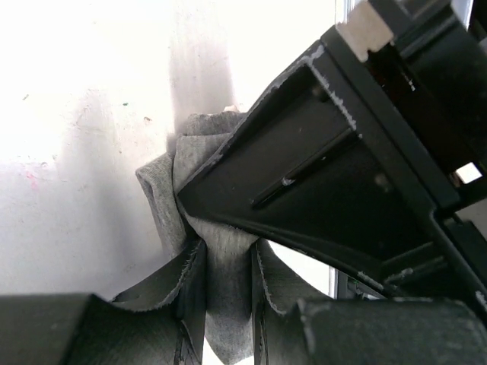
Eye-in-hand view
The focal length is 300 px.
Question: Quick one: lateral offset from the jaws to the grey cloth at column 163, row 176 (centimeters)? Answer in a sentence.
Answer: The left-right offset of the grey cloth at column 163, row 176 with respect to the end effector is 2.6 cm to the left.

